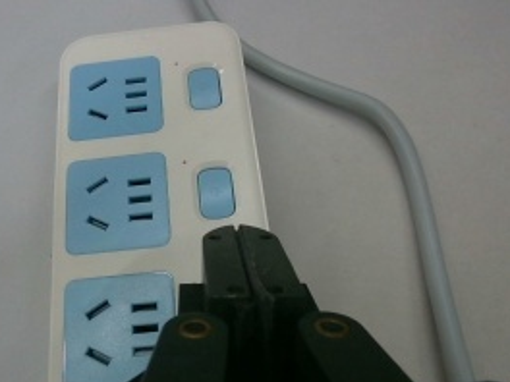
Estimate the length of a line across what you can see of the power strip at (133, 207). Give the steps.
Physical size ≈ 7.2 cm
Opposite edges: (55, 205), (266, 211)
Size in pixels = √((266 − 55)² + (211 − 205)²) = 211 px
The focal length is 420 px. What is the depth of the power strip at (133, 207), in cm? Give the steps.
Depth = focal length × physical size / size in pixels = 420 × 7.2 / 211 = 14.3 cm
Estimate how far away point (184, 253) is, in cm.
13.5
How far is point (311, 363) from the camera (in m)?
0.065
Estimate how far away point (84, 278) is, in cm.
13.4
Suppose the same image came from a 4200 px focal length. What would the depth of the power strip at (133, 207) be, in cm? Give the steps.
Depth = focal length × physical size / size in pixels = 4200 × 7.2 / 211 = 143.3 cm
